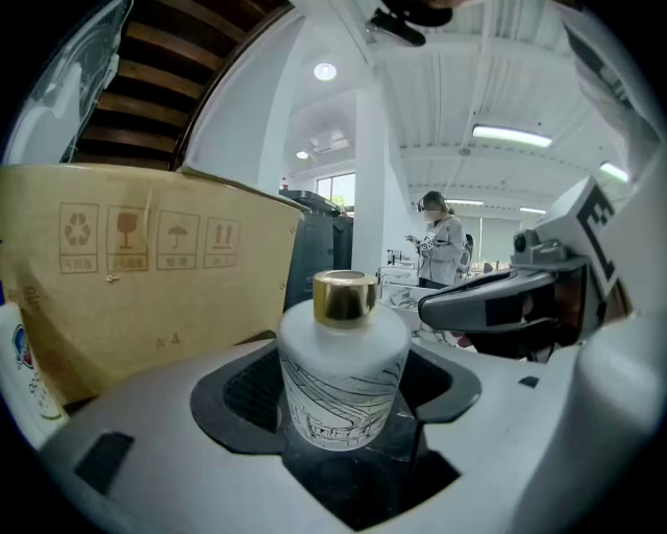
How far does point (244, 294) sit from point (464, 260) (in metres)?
1.587

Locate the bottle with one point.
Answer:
(343,368)

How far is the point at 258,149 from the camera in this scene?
450mm

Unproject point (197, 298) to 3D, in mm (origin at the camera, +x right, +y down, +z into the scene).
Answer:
(-190, 46, 172)

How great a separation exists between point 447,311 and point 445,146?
3303 mm

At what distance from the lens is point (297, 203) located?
30.1 centimetres

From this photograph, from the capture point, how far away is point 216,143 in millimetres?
668

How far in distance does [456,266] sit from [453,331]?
4.737ft

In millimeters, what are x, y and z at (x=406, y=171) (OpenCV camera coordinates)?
(1683, -2233, 3239)

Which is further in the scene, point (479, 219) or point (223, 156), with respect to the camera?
point (479, 219)

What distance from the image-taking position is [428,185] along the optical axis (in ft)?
12.186

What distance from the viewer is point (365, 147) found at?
111.2cm

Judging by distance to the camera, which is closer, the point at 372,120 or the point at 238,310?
the point at 238,310

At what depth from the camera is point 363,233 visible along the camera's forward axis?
1193 millimetres

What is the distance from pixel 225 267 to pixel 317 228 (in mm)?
775

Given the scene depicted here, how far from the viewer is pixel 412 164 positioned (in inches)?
113.20

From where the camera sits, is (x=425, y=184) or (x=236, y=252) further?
(x=425, y=184)

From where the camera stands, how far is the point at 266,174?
0.471 meters
